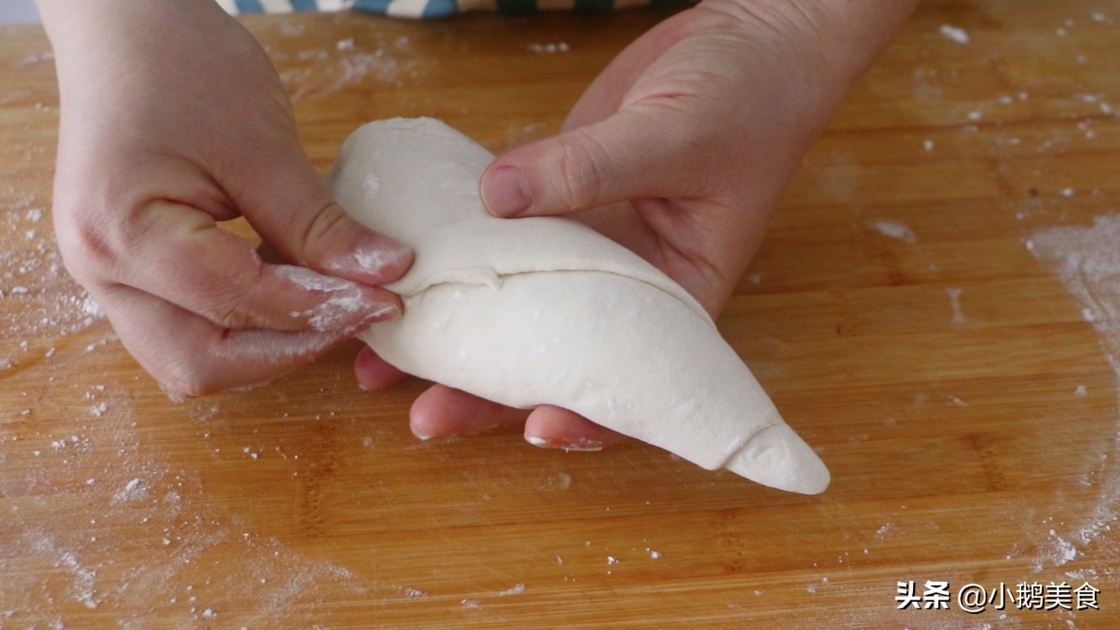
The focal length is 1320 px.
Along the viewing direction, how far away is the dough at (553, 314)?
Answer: Around 378 mm.
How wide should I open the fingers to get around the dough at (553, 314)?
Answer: Around 57 mm.
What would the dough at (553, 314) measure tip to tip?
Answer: Around 170 mm.
